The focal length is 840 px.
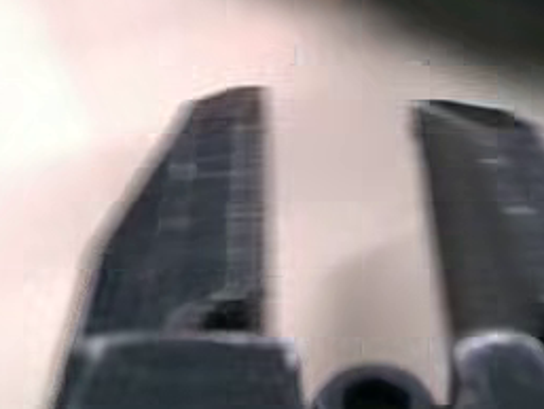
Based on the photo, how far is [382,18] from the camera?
14.4 cm

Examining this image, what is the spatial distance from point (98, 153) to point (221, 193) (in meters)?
0.06

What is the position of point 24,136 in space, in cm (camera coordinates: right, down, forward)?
(-4.1, -1.1, 13.9)

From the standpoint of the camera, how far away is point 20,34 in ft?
0.51

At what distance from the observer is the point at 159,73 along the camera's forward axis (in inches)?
5.51

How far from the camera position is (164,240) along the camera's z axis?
70 millimetres

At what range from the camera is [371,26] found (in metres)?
0.14

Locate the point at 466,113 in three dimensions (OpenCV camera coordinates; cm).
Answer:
(2.3, -1.1, 9.8)

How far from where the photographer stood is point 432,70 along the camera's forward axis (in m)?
0.14

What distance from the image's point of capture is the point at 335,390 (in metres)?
0.06

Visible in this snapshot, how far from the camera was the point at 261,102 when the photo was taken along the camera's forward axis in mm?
97

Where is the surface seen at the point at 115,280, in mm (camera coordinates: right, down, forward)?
(-12, 6, 66)

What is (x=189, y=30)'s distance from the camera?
5.78 inches

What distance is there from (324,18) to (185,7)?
27mm
